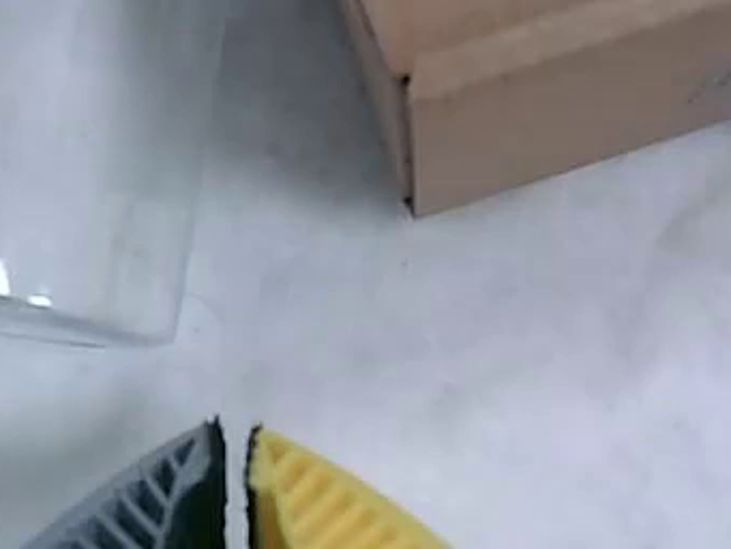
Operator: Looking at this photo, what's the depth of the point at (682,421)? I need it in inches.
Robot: 6.0 in
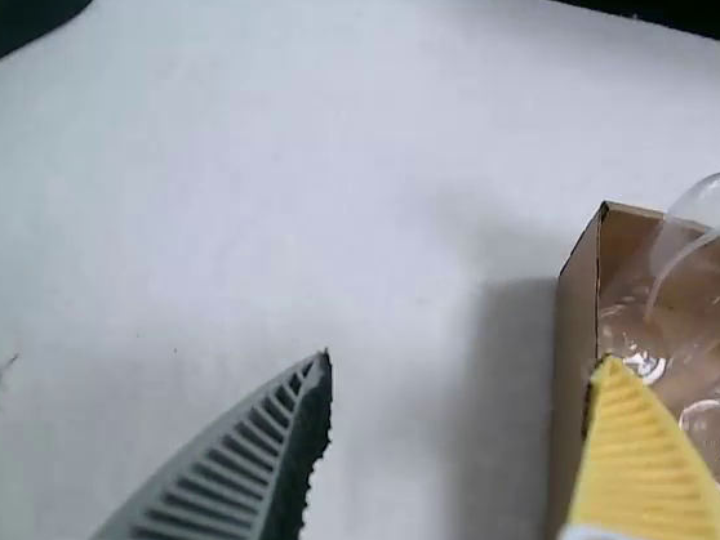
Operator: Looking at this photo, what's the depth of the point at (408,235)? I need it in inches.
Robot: 10.7 in
